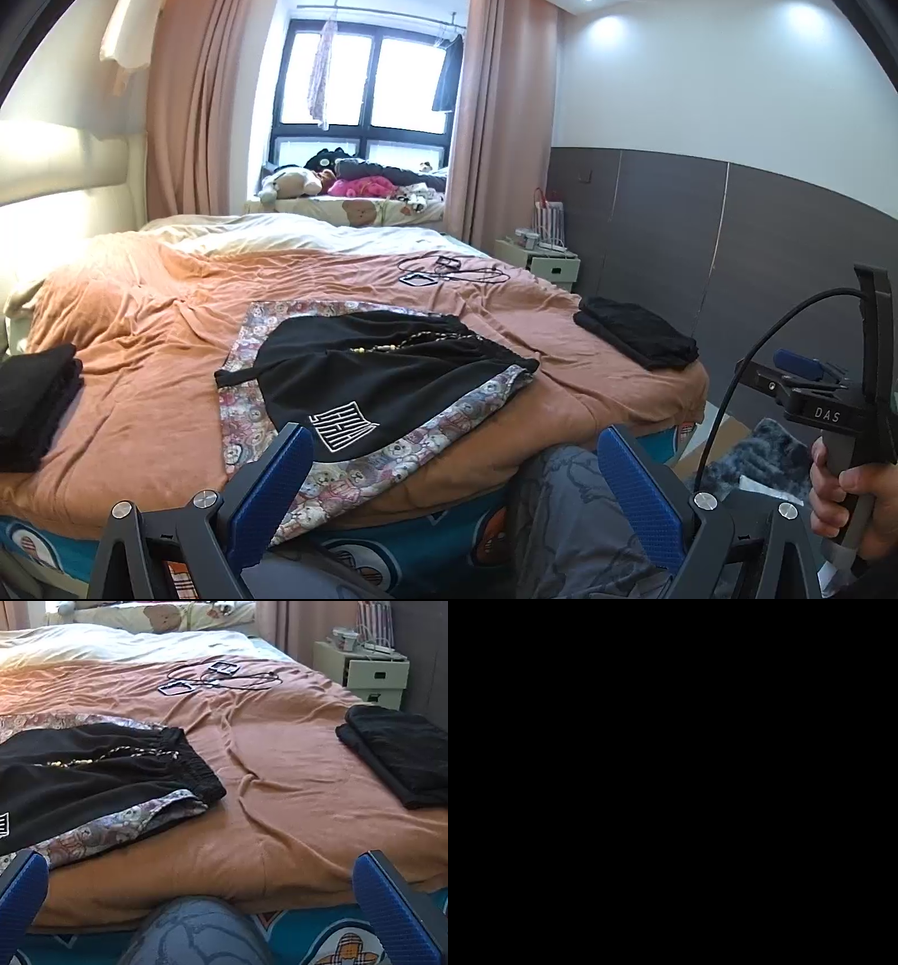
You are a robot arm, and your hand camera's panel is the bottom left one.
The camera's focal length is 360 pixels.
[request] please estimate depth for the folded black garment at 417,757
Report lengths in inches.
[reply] About 19.8 in
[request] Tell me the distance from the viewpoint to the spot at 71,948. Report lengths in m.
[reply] About 0.387 m
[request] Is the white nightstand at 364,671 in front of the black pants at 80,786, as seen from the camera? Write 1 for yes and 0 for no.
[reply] 0
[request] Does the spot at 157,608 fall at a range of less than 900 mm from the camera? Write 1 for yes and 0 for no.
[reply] 0
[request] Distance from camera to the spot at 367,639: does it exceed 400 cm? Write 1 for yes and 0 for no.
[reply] 0
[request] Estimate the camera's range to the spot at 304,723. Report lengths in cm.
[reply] About 72.8 cm
